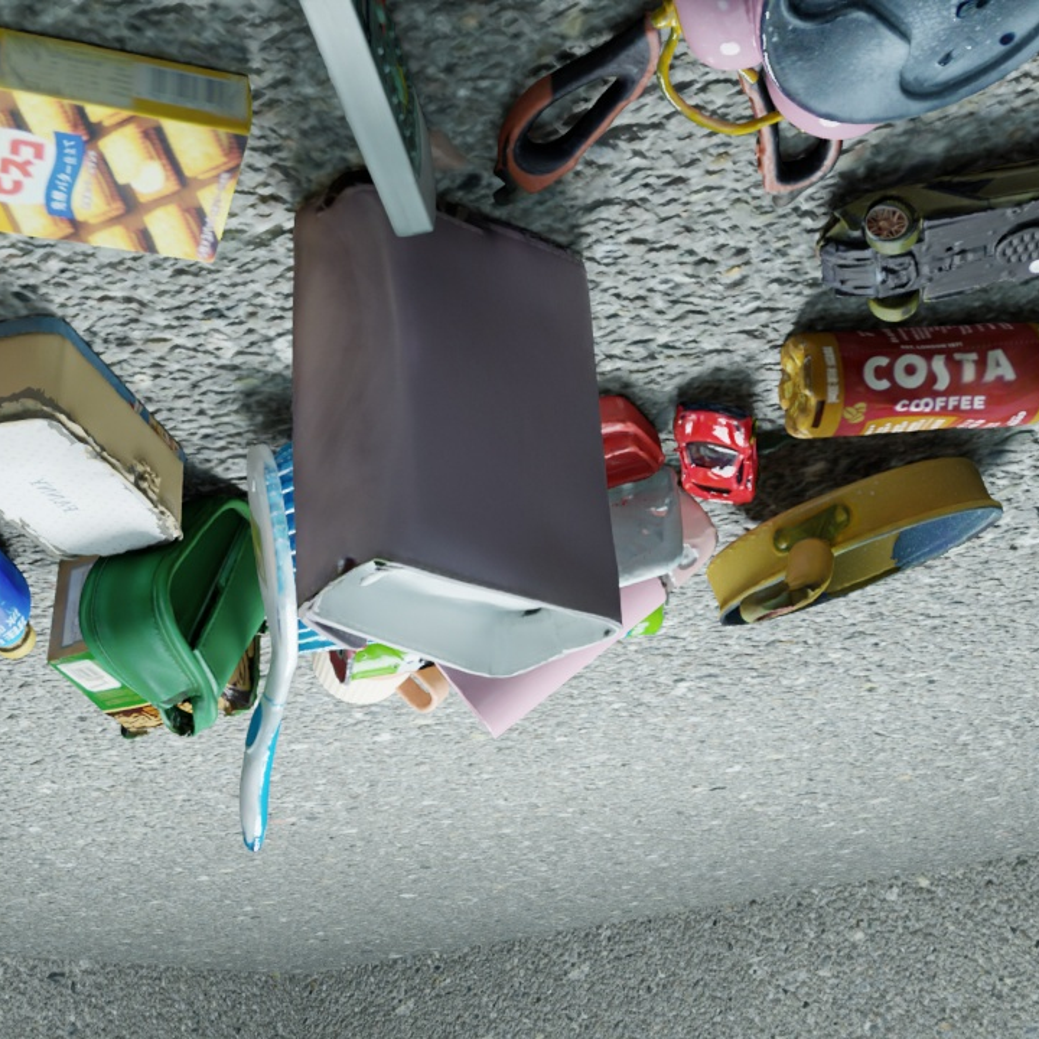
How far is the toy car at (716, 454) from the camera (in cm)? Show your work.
Edges: (717, 407), (717, 502)
Physical span parallel to the image plane ≈ 5.8 cm
Span in pixels = 502 - 407 = 95 px
Focal length ≈ 1320 px
Depth = focal length * physical span / span in pixels = 1320 * 5.8 / 95 = 80.6 cm
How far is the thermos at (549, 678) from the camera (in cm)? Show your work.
Edges: (467, 705), (711, 520)
Physical span parallel to the image plane ≈ 19.9 cm
Span in pixels = sqrt((711 - 467)^2 + (705 - 520)^2) = 306 px
Depth = focal length * physical span / span in pixels = 1320 * 19.9 / 306 = 85.8 cm
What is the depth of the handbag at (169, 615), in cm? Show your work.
Edges: (207, 500), (206, 729)
Physical span parallel to the image plane ≈ 14.4 cm
Span in pixels = sqrt((207 - 206)^2 + (729 - 500)^2) = 229 px
Depth = focal length * physical span / span in pixels = 1320 * 14.4 / 229 = 83.0 cm
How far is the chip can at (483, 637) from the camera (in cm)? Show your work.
Edges: (303, 612), (661, 601)
Physical span parallel to the image plane ≈ 25.0 cm
Span in pixels = sqrt((661 - 303)^2 + (612 - 601)^2) = 358 px
Depth = focal length * physical span / span in pixels = 1320 * 25.0 / 358 = 92.2 cm
